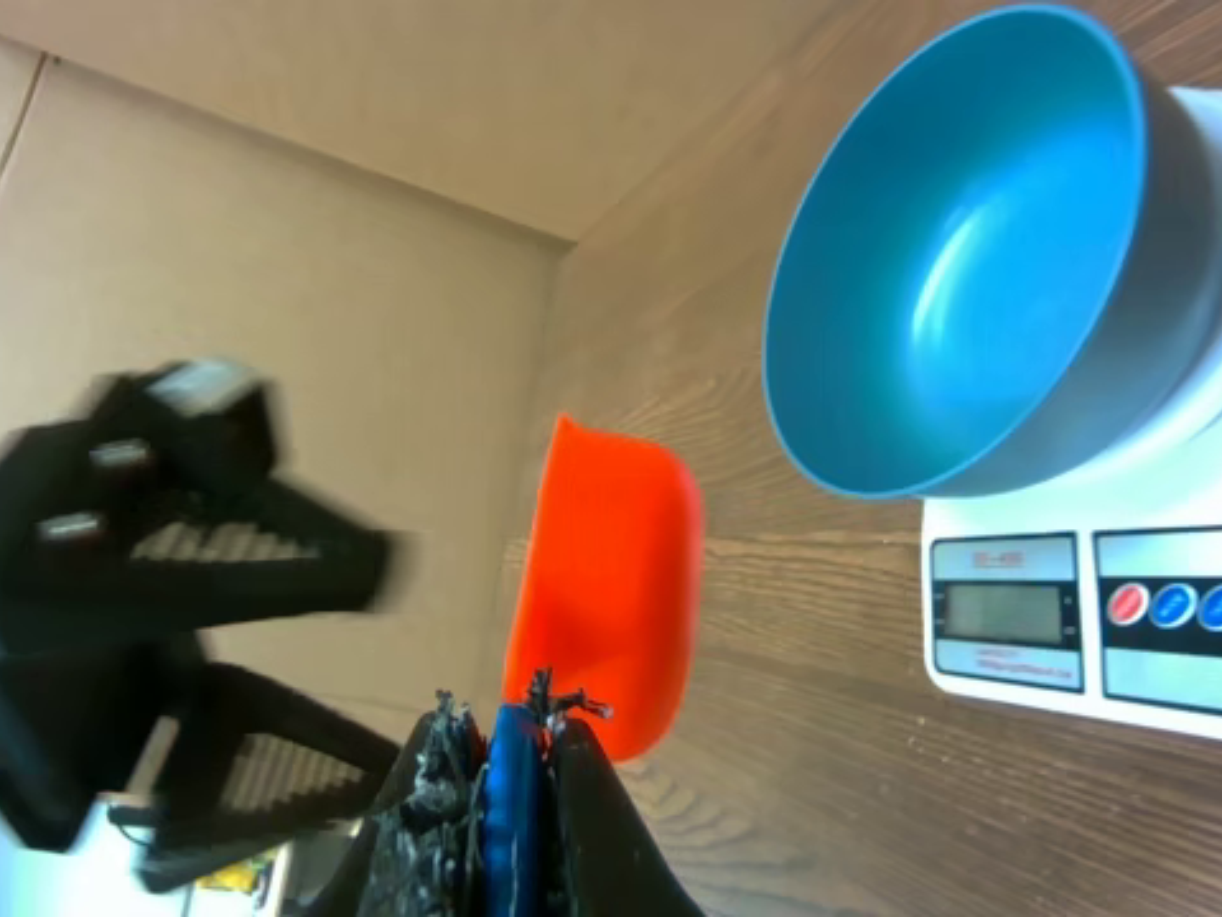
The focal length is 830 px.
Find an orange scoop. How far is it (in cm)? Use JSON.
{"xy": [614, 556], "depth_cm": 13.5}
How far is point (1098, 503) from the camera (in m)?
0.284
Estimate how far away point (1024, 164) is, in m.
0.313
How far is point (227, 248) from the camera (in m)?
0.915
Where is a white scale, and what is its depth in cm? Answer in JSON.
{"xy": [1134, 597], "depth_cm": 26.9}
